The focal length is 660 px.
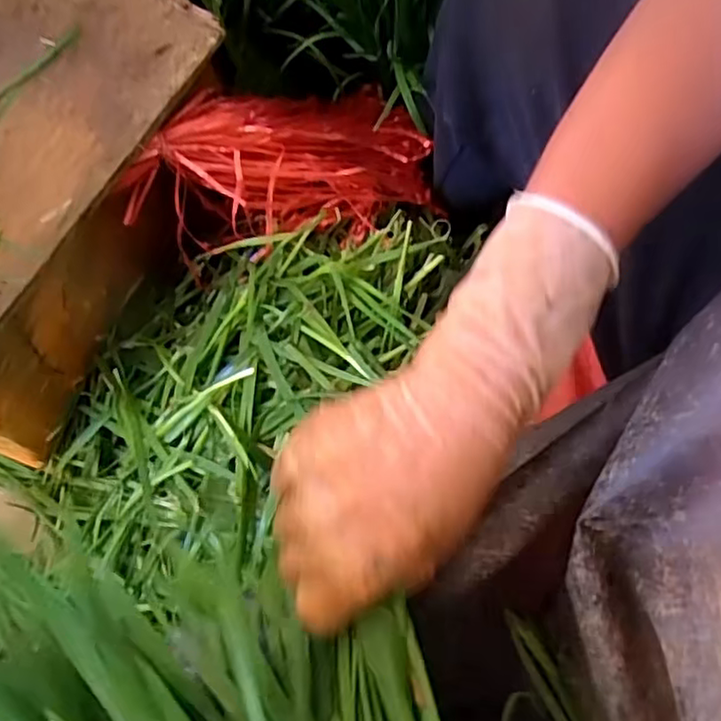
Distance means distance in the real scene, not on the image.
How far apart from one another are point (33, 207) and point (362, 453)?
456mm

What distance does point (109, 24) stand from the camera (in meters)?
0.620

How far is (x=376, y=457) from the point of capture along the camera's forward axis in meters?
0.264

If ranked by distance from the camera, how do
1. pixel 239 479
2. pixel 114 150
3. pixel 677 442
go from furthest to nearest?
pixel 114 150 > pixel 239 479 > pixel 677 442

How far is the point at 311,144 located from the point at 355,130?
0.048m

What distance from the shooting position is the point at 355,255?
0.592 m

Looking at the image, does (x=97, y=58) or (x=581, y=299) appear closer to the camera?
(x=581, y=299)

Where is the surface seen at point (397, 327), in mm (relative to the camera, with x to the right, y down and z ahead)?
(30, -27, 529)

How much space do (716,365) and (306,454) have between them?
159 millimetres

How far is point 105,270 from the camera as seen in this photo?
2.305 ft

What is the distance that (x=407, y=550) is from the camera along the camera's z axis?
0.257 metres

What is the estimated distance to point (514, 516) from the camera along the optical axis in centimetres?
30.1

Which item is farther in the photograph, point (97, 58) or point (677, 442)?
point (97, 58)

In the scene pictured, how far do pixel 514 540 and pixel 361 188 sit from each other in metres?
0.446

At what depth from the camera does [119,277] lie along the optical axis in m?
0.794

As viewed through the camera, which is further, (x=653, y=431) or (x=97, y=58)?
(x=97, y=58)

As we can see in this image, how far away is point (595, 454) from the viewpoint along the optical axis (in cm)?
29.7

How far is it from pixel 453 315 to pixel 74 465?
55.9cm

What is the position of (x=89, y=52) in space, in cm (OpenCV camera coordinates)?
(-25.4, -28.8, 61.6)

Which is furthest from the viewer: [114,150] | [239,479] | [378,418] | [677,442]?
[114,150]

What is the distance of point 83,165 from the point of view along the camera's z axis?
59.4 centimetres

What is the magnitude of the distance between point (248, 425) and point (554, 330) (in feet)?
1.086

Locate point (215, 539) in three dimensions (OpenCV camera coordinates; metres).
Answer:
(-0.122, 0.150, 0.552)
